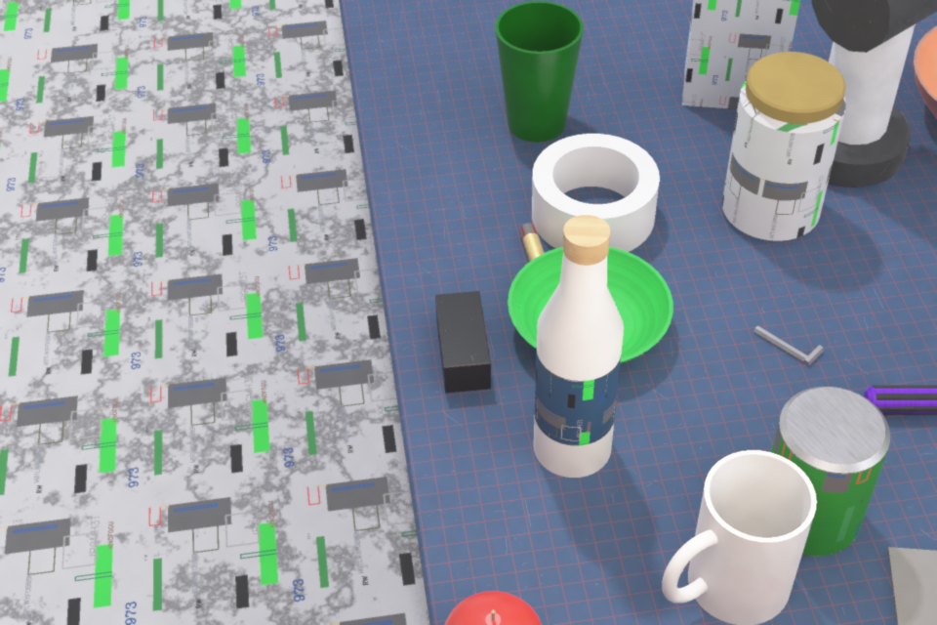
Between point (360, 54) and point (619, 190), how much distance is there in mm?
326

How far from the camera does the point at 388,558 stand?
1751 mm

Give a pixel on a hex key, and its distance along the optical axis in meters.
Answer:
(789, 348), 1.109 meters

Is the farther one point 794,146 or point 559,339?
point 794,146

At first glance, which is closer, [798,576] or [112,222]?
[798,576]

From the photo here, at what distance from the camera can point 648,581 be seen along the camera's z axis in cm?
97.1

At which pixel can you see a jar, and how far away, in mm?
(784, 145), 1114 mm

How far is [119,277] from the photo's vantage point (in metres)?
2.10

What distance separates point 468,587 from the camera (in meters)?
0.97

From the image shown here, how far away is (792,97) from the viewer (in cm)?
110.2

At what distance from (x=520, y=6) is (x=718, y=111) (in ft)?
0.73

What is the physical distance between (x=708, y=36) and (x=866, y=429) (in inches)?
18.95

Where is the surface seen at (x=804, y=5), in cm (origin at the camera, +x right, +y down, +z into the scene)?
(35.4, -32.3, 143.6)

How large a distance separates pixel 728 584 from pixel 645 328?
0.27 m

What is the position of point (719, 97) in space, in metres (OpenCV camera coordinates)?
(0.242, -0.207, 1.314)

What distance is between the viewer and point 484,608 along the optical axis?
887 mm

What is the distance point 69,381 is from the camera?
195.8 cm

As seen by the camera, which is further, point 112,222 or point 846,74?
point 112,222

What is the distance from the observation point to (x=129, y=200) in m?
2.21
